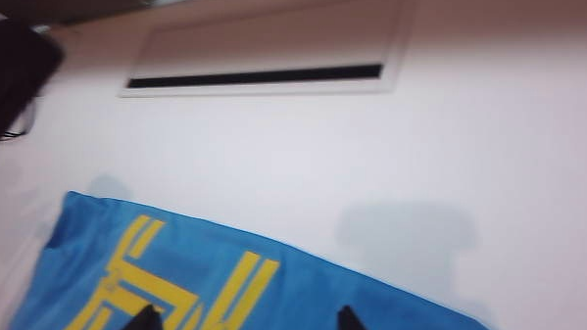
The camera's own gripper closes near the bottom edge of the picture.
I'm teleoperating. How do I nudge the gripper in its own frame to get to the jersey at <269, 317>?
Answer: left by 10 mm / down by 176 mm / forward by 138 mm
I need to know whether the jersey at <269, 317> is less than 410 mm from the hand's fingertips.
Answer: yes
